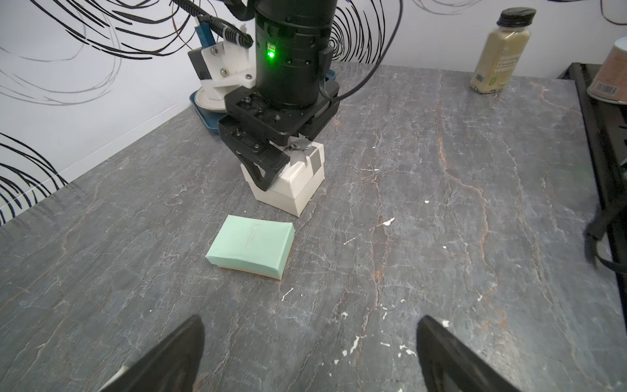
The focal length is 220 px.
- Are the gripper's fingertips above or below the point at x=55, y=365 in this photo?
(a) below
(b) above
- b
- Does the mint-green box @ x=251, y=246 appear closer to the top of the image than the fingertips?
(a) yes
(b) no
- a
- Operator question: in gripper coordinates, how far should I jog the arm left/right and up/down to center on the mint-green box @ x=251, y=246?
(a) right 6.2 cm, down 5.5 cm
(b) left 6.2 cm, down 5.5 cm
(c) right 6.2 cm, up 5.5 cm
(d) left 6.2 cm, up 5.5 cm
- b
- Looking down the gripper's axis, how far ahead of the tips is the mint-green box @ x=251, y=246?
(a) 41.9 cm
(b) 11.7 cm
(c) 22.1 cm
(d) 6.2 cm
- b
